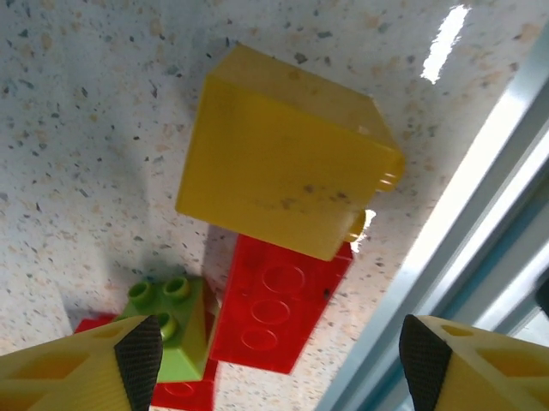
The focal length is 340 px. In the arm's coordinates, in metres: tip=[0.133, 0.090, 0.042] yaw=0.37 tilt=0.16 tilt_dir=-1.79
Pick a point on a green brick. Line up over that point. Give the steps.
Green brick: pixel (176, 300)
Going straight down, the gripper lands at: (283, 300)
Error right in the picture ≈ -0.040 m
Error up in the picture ≈ -0.015 m
Picture right, in the arm's axes = (cos(yaw), sin(yaw)) = (cos(0.37), sin(0.37)) = (0.932, 0.362)
Picture up, in the arm's axes = (-sin(yaw), cos(yaw)) = (-0.362, 0.932)
Move = error right · picture right + error up · picture up = -0.040 · (0.932, 0.362) + (-0.015) · (-0.362, 0.932) = (-0.032, -0.028) m
Goal = tip + move = (0.133, 0.090) + (-0.032, -0.028) = (0.101, 0.062) m
Length of the move = √((-0.032)² + (-0.028)²) = 0.043 m
Lined up before the move (within 0.02 m)? 0.043 ≥ 0.02, so no
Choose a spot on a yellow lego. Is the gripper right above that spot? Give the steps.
Yellow lego: pixel (292, 150)
Going straight down, the gripper lands at: (283, 300)
Error right in the picture ≈ 0.003 m
Error up in the picture ≈ 0.055 m
Picture right, in the arm's axes = (cos(yaw), sin(yaw)) = (cos(0.37), sin(0.37)) = (0.932, 0.362)
Picture up, in the arm's axes = (-sin(yaw), cos(yaw)) = (-0.362, 0.932)
Move = error right · picture right + error up · picture up = 0.003 · (0.932, 0.362) + 0.055 · (-0.362, 0.932) = (-0.017, 0.052) m
Goal = tip + move = (0.133, 0.090) + (-0.017, 0.052) = (0.116, 0.142) m
Length of the move = √((-0.017)² + 0.052²) = 0.055 m
Lined up (within 0.02 m)? 0.055 ≥ 0.02, so no
